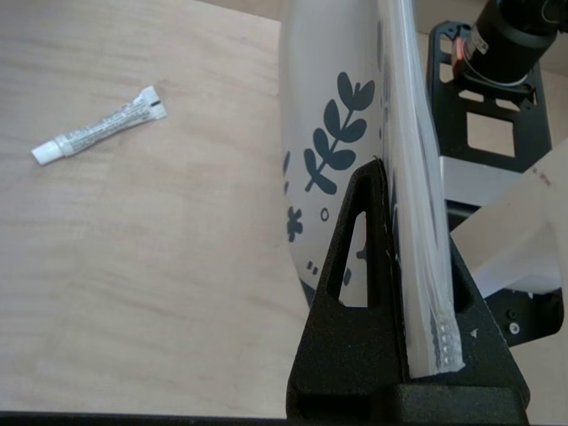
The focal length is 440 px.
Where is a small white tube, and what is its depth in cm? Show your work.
Position in the image: (145, 109)
Edges: (38, 161), (159, 100)
Size in pixels = √((159 − 38)² + (161 − 100)²) = 136 px
Actual size ≈ 7.5 cm
Depth = focal length × actual size / size in pixels = 440 × 7.5 / 136 = 24.3 cm
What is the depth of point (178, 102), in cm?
28.4
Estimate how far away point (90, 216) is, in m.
0.238
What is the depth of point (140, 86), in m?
0.281
